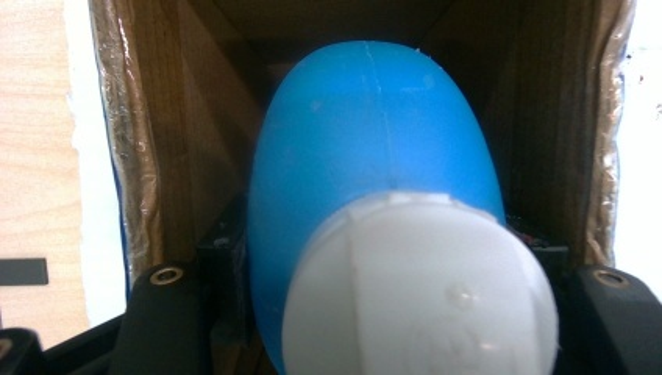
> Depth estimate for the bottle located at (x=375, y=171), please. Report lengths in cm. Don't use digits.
seven centimetres
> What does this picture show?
A close-up from above of a rounded plastic container with a cap, inside an open cardboard box, with parts of a dark gripper at the lower edges.
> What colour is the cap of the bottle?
White or light grey
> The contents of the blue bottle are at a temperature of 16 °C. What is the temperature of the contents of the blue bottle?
The contents of the blue bottle are at 16 °C.
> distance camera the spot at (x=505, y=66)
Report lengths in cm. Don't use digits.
ten centimetres
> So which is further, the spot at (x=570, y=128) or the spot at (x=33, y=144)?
the spot at (x=33, y=144)
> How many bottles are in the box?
There is one bottle in the box.
